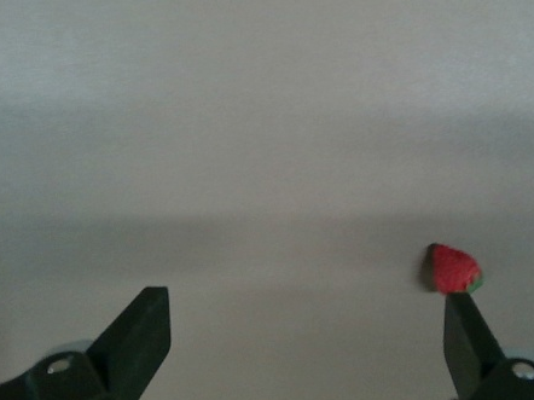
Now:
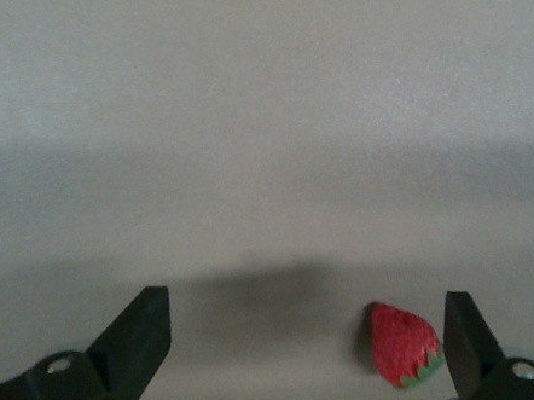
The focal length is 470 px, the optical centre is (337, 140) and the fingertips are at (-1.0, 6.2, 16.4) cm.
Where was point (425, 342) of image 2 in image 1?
[471, 270]
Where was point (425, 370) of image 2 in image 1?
[471, 287]
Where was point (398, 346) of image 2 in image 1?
[453, 271]
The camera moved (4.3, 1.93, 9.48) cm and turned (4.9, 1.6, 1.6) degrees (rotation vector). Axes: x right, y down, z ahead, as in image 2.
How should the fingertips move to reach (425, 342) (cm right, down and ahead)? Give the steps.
Same point in image 1: (471, 270)
Lens distortion: small
Corrected for the turn = (471, 270) rotated by (-4.9, -1.6, -1.6) degrees = (465, 309)
Disparity in x = 465 - 425 = 40 px
Pixels from centre = 465 - 337 = 128 px
Depth = (focal length * move right - pixels from centre * move ahead) / disparity = (470 * 4.3 - 128 * 9.48) / 40 = (2021 - 1213.44) / 40 = 807.56 / 40 = 20.2 cm
Right of the camera = (x - centre x) * depth / focal length = (425 - 337) * 20.2 / 470 = 3.8 cm
Down from the camera = (y - centre y) * depth / focal length = (342 - 140) * 20.2 / 470 = 8.7 cm
From the fingertips = (right, down, depth) - fingertips = (3.8, 8.7, 20.2) - (-1.0, 6.2, 16.4) = (4.8, 2.5, 3.8) cm
Is that point where the fingertips would close? no
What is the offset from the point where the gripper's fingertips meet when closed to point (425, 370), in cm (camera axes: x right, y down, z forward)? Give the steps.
Same point in image 1: (471, 287)
Lens distortion: small
Corrected for the turn = (471, 287) rotated by (-4.9, -1.6, -1.6) degrees = (465, 327)
Disparity in y = 327 - 370 = -43 px
Pixels from centre = 327 - 140 = 187 px
Depth = (focal length * move down - pixels from centre * move ahead) / disparity = (470 * 1.93 - 187 * 9.48) / (-43) = (907.1 - 1772.76) / (-43) = -865.66 / (-43) = 20.1 cm
Right of the camera = (x - centre x) * depth / focal length = (425 - 337) * 20.1 / 470 = 3.8 cm
Down from the camera = (y - centre y) * depth / focal length = (370 - 140) * 20.1 / 470 = 9.8 cm
From the fingertips = (right, down, depth) - fingertips = (3.8, 9.8, 20.1) - (-1.0, 6.2, 16.4) = (4.8, 3.6, 3.7) cm
Is that point where the fingertips would close? no
